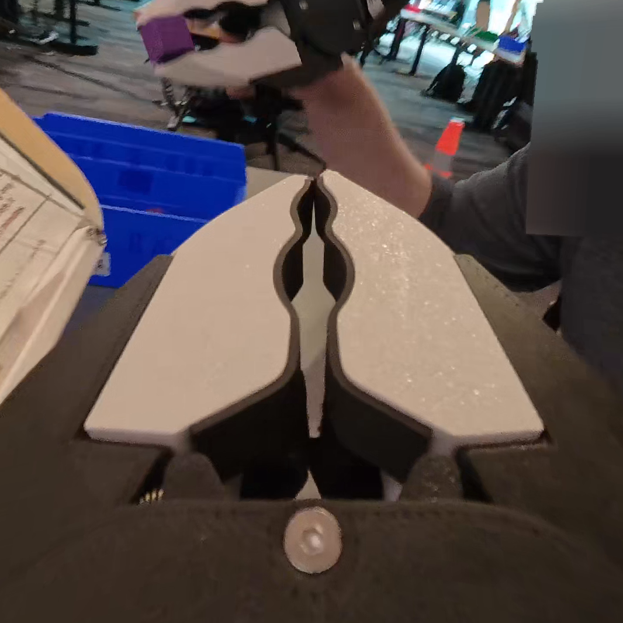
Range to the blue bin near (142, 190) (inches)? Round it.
24 inches.

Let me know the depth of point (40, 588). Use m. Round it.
0.05 meters.

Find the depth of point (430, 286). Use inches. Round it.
3 inches.

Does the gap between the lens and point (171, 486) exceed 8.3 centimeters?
No.

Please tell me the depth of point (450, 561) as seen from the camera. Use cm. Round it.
5 centimeters.

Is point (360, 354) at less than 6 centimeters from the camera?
No.

